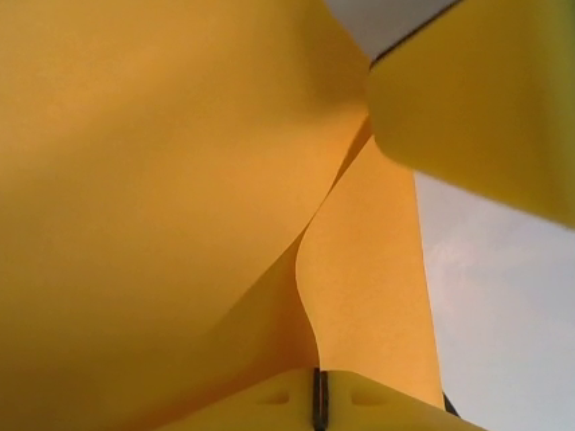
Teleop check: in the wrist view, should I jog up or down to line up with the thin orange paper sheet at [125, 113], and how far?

up by 4.7 cm

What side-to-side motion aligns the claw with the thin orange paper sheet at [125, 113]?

left by 3.2 cm

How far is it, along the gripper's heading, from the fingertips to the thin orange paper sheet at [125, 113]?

1.6 cm

